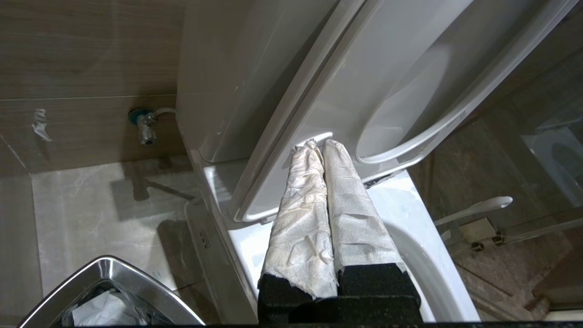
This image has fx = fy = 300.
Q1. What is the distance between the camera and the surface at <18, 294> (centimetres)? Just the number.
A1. 50

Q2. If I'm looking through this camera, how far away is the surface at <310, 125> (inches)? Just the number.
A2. 11

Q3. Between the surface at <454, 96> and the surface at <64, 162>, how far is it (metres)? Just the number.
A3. 0.85

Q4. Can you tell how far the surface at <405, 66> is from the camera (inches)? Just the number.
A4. 10

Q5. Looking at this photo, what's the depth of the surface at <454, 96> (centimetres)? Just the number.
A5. 44

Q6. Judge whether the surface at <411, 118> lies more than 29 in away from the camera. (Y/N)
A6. N

